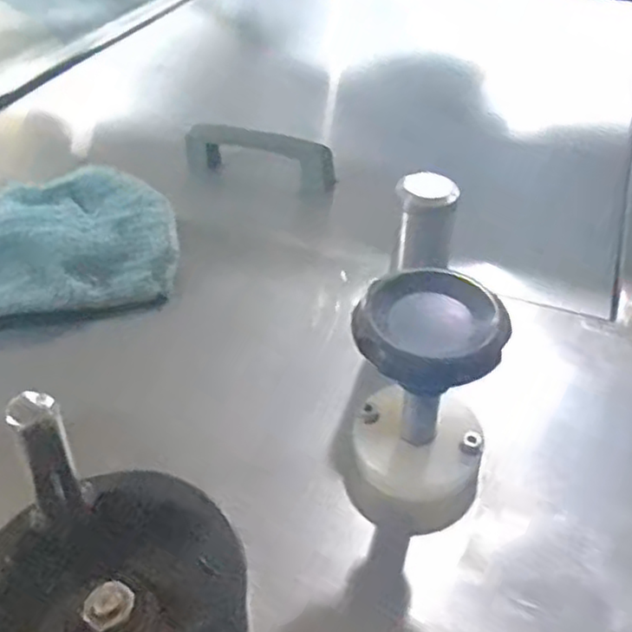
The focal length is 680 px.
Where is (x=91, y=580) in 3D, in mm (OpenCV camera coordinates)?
(-81, 96, 254)

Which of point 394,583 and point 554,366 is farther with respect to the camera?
point 554,366

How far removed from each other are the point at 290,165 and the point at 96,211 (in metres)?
0.203

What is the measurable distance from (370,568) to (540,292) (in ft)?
0.873

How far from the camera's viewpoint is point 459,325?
1.088 ft

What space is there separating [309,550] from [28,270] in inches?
10.56

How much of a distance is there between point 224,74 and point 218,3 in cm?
16.5

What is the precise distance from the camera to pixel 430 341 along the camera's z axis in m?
0.325

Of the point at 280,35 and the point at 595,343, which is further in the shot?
the point at 280,35

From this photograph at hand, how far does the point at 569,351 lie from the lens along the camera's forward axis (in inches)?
18.71

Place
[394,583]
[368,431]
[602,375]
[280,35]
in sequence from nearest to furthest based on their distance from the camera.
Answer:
[394,583], [368,431], [602,375], [280,35]

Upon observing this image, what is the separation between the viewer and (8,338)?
1.528 feet

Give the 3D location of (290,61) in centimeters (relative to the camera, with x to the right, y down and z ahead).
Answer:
(-5.0, -50.7, 133.9)

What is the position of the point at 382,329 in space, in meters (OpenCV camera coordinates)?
(0.032, 0.006, 0.328)

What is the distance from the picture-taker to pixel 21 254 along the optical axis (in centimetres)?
48.2

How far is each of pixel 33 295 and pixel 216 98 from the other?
3.284 ft

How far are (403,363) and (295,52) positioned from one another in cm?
115.2

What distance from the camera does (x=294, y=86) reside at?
4.517 ft

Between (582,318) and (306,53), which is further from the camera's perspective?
(306,53)

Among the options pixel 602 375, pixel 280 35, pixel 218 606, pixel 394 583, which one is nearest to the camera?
pixel 218 606

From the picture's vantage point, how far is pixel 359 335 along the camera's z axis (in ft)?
1.080

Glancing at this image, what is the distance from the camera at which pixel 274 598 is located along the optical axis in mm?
429

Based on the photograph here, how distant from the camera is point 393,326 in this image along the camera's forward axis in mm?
331
